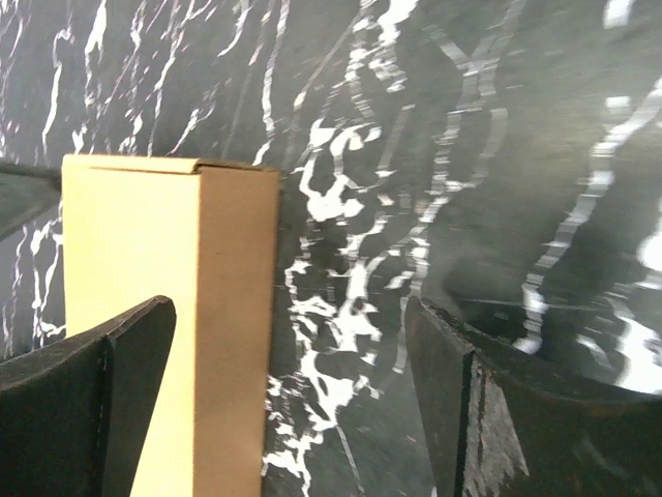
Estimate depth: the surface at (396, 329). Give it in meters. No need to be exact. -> 0.18
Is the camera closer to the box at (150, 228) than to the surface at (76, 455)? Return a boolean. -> False
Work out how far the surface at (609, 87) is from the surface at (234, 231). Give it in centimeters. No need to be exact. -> 14
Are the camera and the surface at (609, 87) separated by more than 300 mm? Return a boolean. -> False
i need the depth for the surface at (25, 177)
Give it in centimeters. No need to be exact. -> 23
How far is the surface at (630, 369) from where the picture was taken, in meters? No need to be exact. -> 0.14
